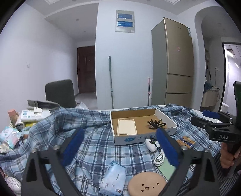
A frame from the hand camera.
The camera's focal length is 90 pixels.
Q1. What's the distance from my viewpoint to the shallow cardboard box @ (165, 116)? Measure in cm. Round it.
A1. around 38cm

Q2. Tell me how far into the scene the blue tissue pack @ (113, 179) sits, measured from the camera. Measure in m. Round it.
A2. around 0.13m

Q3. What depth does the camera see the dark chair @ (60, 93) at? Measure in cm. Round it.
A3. around 88cm

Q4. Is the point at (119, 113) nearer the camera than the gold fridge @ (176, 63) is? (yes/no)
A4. yes

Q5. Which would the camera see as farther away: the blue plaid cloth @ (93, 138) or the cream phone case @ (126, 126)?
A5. the cream phone case

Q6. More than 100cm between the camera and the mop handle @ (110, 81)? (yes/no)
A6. yes

